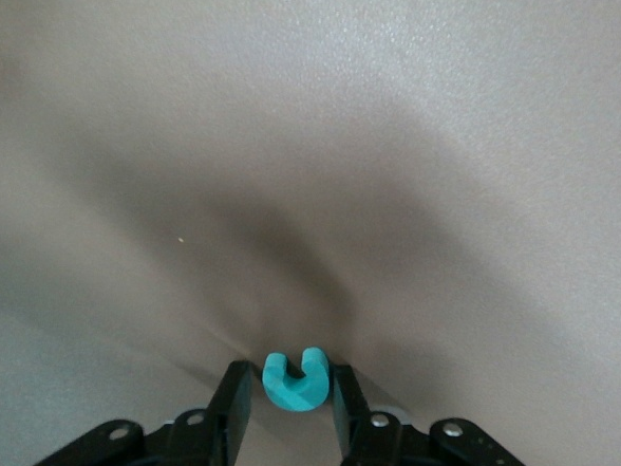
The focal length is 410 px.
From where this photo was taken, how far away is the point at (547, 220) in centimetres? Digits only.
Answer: 13.1
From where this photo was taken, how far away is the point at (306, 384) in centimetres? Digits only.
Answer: 14.7
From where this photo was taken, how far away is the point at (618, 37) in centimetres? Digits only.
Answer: 11.5
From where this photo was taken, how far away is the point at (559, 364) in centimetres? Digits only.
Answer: 14.5
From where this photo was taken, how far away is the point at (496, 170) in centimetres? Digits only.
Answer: 12.8
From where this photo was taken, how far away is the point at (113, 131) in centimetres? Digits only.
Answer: 13.4
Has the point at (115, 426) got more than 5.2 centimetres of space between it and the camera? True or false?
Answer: True.
